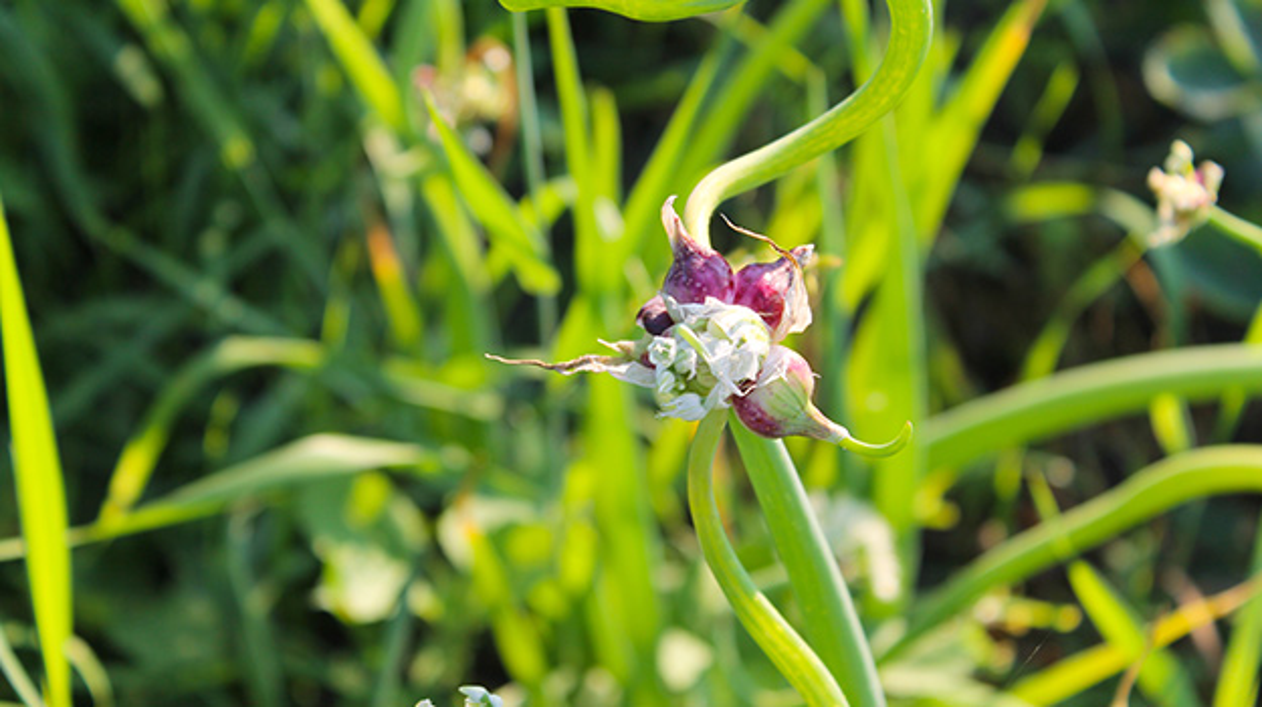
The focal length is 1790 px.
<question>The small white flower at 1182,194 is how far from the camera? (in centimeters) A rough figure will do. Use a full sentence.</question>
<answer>Seen from the camera, the small white flower at 1182,194 lies at a depth of 46cm.</answer>
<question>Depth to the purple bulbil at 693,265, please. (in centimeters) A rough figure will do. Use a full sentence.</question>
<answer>The purple bulbil at 693,265 appears at a camera distance of 33cm.</answer>
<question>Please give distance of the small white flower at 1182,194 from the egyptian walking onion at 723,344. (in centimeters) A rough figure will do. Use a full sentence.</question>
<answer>The straight-line distance between the small white flower at 1182,194 and the egyptian walking onion at 723,344 is 19cm.</answer>
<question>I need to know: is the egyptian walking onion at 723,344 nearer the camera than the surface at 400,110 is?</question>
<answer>Yes</answer>
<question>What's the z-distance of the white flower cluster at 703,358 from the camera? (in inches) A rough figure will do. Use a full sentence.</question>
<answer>The white flower cluster at 703,358 is at a depth of 12in.</answer>
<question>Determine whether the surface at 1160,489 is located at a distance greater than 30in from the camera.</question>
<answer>No</answer>
